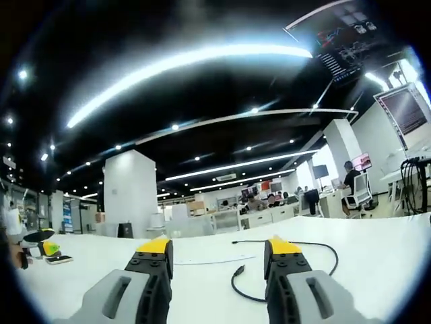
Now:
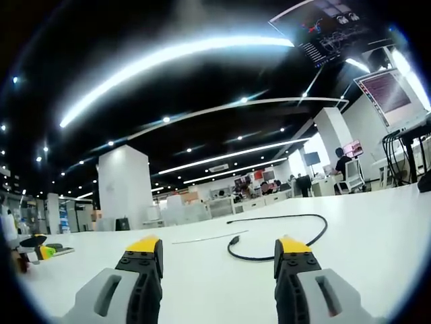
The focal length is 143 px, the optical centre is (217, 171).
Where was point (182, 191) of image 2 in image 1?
[189, 198]
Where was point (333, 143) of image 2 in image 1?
[342, 156]
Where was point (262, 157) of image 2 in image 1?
[270, 168]
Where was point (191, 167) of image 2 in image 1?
[198, 175]
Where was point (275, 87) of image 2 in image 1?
[286, 98]
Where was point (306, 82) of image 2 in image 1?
[318, 93]
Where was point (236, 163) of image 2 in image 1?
[243, 173]
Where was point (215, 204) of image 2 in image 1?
[220, 215]
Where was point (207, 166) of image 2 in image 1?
[214, 175]
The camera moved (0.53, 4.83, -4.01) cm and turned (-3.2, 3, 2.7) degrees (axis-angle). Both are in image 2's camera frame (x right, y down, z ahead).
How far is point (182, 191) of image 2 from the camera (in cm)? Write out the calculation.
In image 1: (189, 198)
Lens distortion: small
With the camera's turn undone = (189, 198) rotated by (3.2, -3, -2.7) degrees = (183, 192)
Disparity in x = 183 - 182 = 1 px, too small to triangulate
Estimated depth ≈ 568.1 cm
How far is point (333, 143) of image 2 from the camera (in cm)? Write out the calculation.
In image 1: (342, 156)
Lens distortion: too large to triangulate
Estimated depth ≈ 297.5 cm
